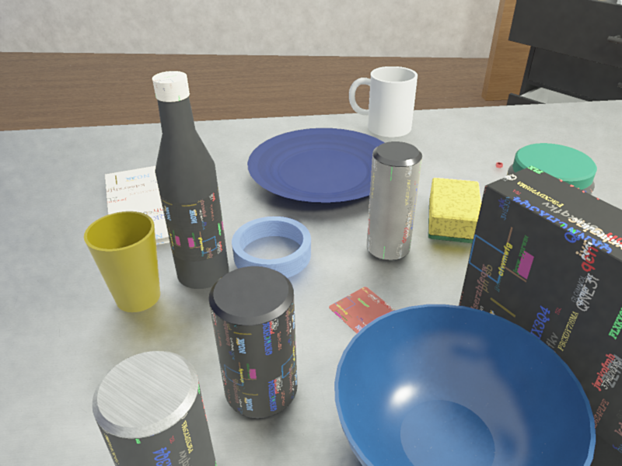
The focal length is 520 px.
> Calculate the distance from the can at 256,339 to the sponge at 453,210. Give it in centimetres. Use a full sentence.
From the can at 256,339 to the sponge at 453,210 it is 35 cm.
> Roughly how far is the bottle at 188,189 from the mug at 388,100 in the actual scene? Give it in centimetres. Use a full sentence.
In the real scene, the bottle at 188,189 and the mug at 388,100 are separated by 45 cm, point to point.
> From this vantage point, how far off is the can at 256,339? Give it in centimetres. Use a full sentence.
In this image, the depth of the can at 256,339 is roughly 39 cm.
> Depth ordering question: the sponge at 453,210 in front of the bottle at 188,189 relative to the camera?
No
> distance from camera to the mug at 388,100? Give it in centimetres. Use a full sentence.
Seen from the camera, the mug at 388,100 lies at a depth of 85 cm.
